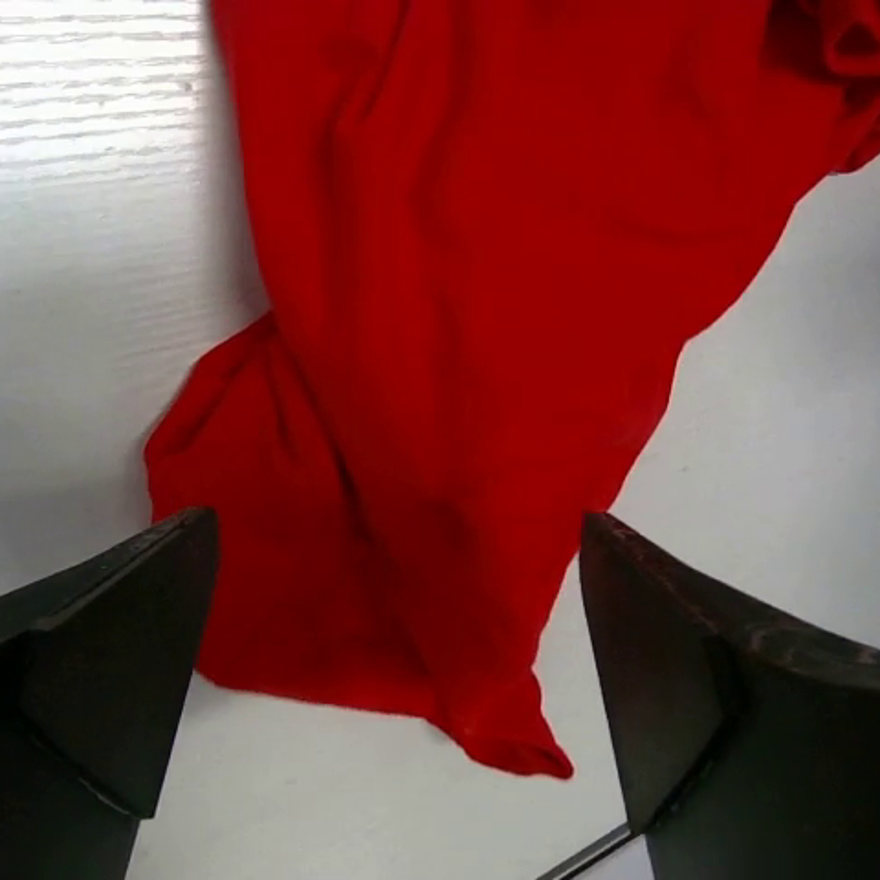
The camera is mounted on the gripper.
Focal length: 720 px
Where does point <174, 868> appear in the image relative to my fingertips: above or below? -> below
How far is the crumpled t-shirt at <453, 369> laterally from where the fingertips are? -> 1.4 cm to the right
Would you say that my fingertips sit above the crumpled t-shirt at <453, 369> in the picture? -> no
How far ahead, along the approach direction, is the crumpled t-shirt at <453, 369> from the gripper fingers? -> about 6.1 cm
